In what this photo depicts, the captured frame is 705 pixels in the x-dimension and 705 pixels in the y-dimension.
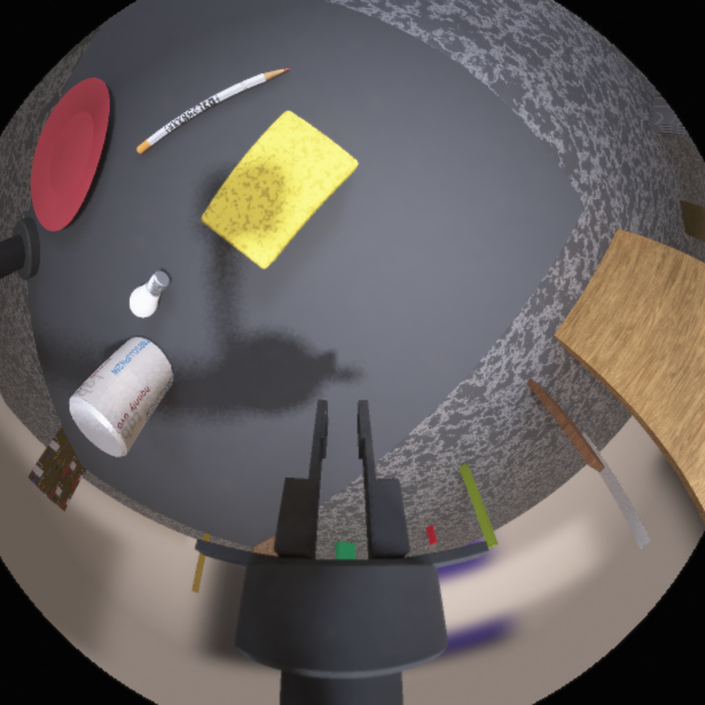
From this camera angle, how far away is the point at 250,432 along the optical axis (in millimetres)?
282

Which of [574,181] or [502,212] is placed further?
[574,181]

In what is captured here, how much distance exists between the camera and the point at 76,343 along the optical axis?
0.640 feet

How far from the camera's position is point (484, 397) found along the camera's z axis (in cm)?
120.9

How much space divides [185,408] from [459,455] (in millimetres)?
1653

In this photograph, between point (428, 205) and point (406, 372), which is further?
point (406, 372)

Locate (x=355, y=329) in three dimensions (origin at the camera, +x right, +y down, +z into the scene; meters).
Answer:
(0.002, -0.020, 0.218)

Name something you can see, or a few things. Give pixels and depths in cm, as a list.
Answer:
- can [122,396]: 14.7 cm
- bulb [149,294]: 16.0 cm
- sponge [277,189]: 12.8 cm
- pencil [206,106]: 10.0 cm

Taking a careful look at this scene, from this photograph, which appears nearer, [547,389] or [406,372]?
[406,372]

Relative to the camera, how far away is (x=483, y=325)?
0.224 meters

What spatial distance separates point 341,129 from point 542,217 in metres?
0.195

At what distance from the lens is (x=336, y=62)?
0.314ft

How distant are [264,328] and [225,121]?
0.600 feet

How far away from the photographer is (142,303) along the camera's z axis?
160 mm

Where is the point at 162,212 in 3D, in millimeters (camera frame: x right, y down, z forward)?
(-160, -118, 145)

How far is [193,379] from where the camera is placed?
0.772ft

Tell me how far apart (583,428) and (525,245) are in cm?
270.7

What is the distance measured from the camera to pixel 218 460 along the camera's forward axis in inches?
12.42
